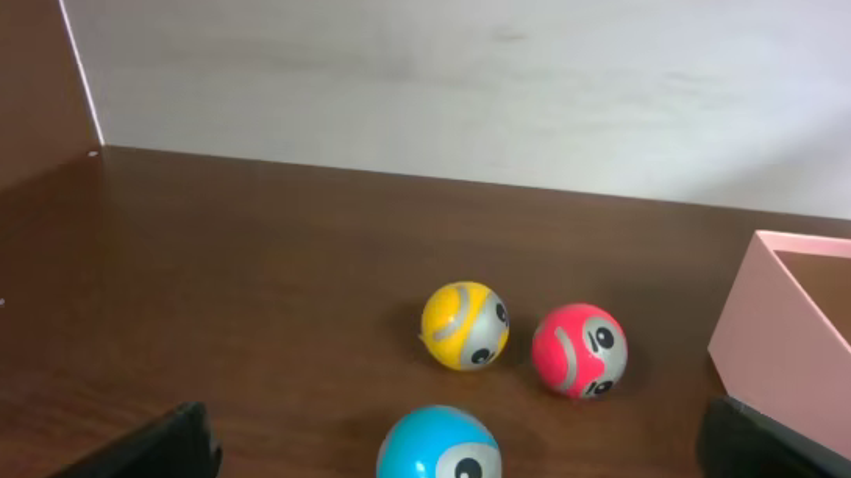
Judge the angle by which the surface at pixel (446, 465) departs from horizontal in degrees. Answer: 32 deg.
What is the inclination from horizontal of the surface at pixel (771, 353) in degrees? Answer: 88 deg.
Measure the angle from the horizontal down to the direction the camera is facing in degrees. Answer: 29 deg.
